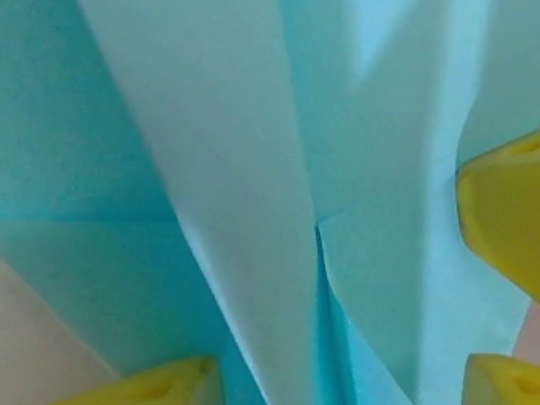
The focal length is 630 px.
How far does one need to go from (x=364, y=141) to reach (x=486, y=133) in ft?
0.07

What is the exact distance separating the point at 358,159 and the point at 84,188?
4.1 cm

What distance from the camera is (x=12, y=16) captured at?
0.08 metres

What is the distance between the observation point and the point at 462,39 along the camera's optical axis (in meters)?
0.10

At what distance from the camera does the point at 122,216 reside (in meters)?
0.09

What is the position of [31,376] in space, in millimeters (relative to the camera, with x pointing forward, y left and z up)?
(94, 33, -24)

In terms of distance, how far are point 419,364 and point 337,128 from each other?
4.6 cm

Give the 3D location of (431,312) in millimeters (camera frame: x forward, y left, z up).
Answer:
(111, -29, -19)

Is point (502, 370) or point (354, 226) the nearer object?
point (502, 370)

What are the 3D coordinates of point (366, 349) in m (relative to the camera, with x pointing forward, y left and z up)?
(0.109, -0.017, -0.025)

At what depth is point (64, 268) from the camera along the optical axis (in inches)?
3.58

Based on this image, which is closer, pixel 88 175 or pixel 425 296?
pixel 88 175

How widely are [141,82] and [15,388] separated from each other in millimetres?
46

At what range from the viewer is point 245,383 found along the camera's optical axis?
0.11m

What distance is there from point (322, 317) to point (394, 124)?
3.4cm

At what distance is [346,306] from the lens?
10.6 centimetres

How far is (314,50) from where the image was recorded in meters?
0.09

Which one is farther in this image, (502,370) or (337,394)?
(337,394)

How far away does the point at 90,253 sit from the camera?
0.09 meters

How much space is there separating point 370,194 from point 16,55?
5.5cm

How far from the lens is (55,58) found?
8.3 cm
